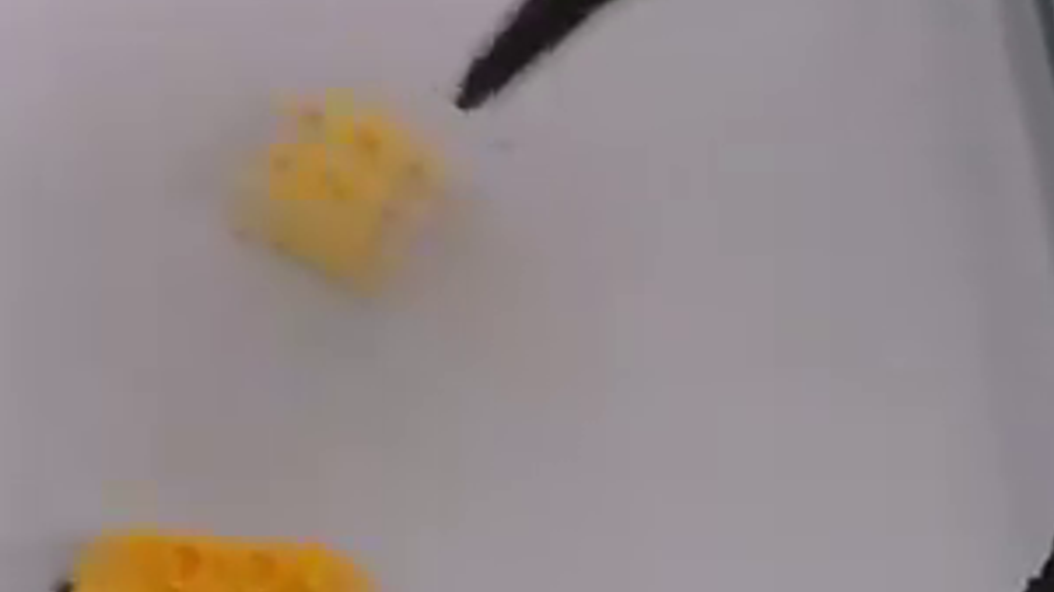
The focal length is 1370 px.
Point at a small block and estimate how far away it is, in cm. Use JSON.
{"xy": [344, 183], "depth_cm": 32.0}
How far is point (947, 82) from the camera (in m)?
0.43
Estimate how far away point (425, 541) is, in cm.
29.2
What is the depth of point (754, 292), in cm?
35.7
